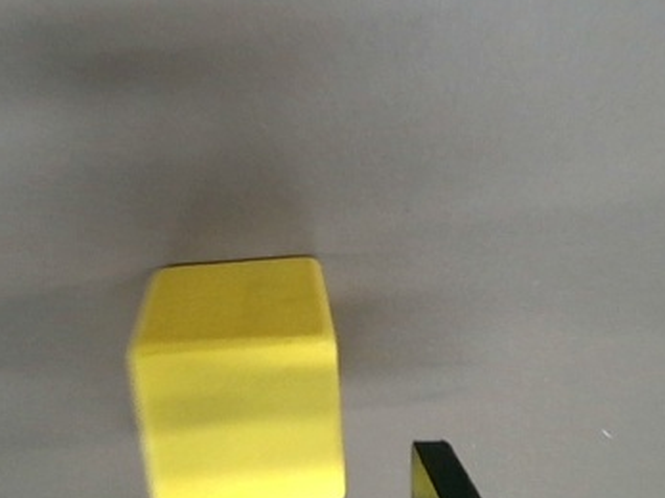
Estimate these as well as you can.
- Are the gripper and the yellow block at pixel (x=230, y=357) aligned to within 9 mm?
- no
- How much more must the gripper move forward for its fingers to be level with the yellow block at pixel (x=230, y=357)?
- 16 mm
